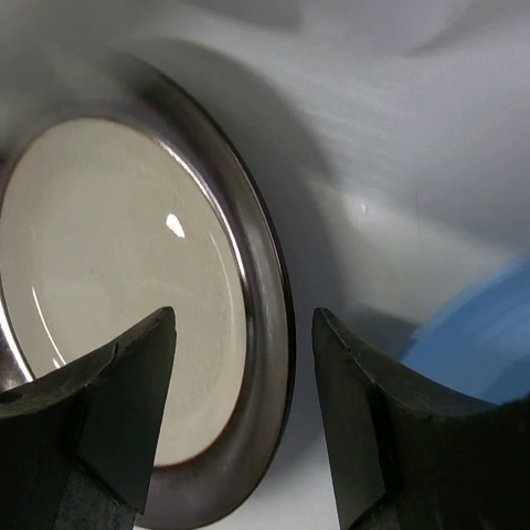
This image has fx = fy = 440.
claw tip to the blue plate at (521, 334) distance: 8.7 cm
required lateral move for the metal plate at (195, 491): Left
